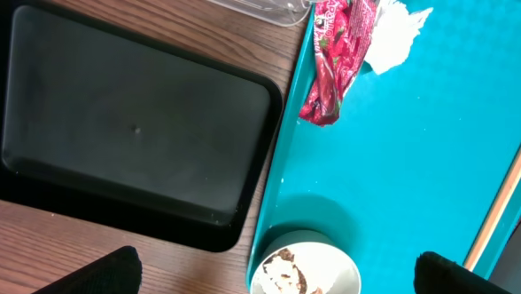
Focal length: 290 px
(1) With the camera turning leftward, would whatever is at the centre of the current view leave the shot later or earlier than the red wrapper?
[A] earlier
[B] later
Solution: B
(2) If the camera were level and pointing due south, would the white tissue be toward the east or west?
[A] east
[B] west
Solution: B
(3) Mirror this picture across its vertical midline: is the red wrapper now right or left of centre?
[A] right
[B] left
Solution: B
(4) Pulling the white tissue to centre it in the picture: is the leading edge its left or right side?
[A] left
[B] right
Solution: A
